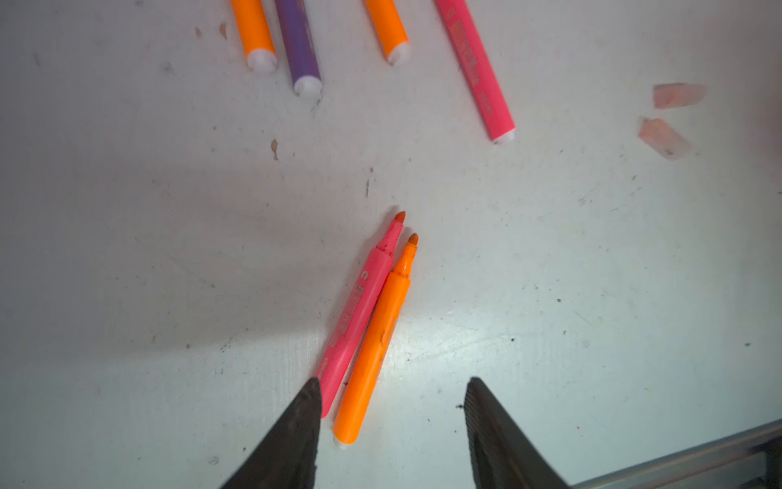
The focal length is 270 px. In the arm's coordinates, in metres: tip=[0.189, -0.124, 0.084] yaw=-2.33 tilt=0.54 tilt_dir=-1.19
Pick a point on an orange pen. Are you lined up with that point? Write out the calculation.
Orange pen: at (359, 389)
Where the gripper would land: (363, 337)
Offset right in the picture ≈ -0.001 m
Offset up in the picture ≈ -0.028 m
Picture right, in the arm's axes = (cos(yaw), sin(yaw)) = (cos(-2.33), sin(-2.33)) = (-0.688, -0.725)
Picture up, in the arm's axes = (-sin(yaw), cos(yaw)) = (0.725, -0.688)
Move = offset right × picture right + offset up × picture up = -0.001 × (-0.688, -0.725) + (-0.028) × (0.725, -0.688) = (-0.020, 0.020) m
Goal = tip + move = (0.189, -0.124) + (-0.020, 0.020) = (0.169, -0.104) m
Distance to move = √((-0.020)² + 0.020²) = 0.028 m
Lined up (within 0.02 m)? 0.028 ≥ 0.02, so no
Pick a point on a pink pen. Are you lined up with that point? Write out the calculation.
Pink pen: at (343, 343)
Where the gripper would land: (363, 337)
Offset right in the picture ≈ -0.011 m
Offset up in the picture ≈ -0.002 m
Picture right, in the arm's axes = (cos(yaw), sin(yaw)) = (cos(-2.33), sin(-2.33)) = (-0.688, -0.725)
Picture up, in the arm's axes = (-sin(yaw), cos(yaw)) = (0.725, -0.688)
Move = offset right × picture right + offset up × picture up = -0.011 × (-0.688, -0.725) + (-0.002) × (0.725, -0.688) = (0.006, 0.009) m
Goal = tip + move = (0.189, -0.124) + (0.006, 0.009) = (0.195, -0.115) m
Distance to move = √(0.006² + 0.009²) = 0.011 m
Lined up (within 0.02 m)? 0.011 < 0.02, so yes
